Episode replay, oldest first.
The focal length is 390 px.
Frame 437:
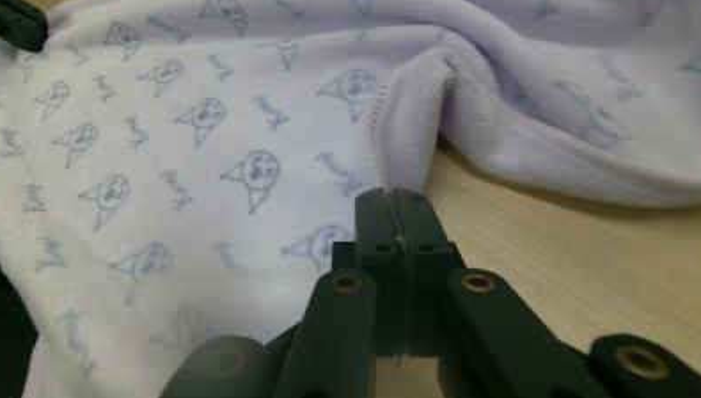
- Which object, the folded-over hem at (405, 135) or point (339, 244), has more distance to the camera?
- the folded-over hem at (405, 135)
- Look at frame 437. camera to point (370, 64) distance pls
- 17.7 cm
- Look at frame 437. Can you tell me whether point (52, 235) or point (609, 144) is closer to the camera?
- point (609, 144)
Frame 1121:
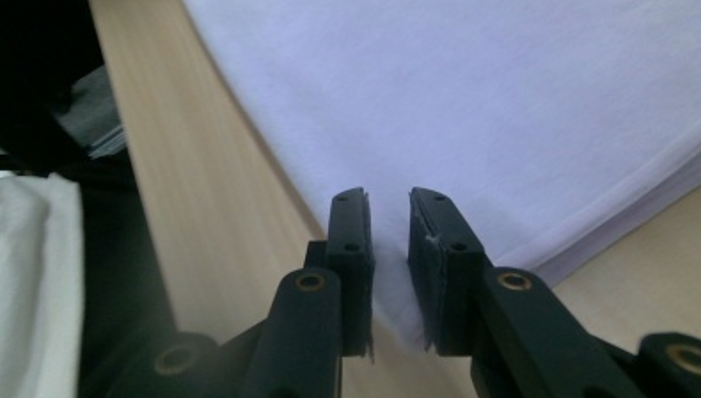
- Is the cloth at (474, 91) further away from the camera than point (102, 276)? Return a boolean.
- false
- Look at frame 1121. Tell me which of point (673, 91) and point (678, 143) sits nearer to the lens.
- point (678, 143)
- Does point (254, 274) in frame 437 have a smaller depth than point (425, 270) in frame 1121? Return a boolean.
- false
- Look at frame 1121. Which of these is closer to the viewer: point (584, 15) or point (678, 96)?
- point (678, 96)
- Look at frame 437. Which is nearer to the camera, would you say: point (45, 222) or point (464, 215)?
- point (464, 215)
